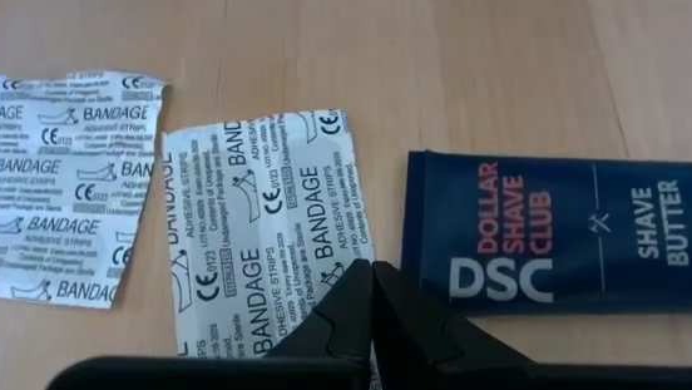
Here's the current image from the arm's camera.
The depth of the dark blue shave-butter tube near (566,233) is 9.6 centimetres.
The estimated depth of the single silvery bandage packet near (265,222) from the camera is 12.2 centimetres.
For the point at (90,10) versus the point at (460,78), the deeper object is the point at (90,10).
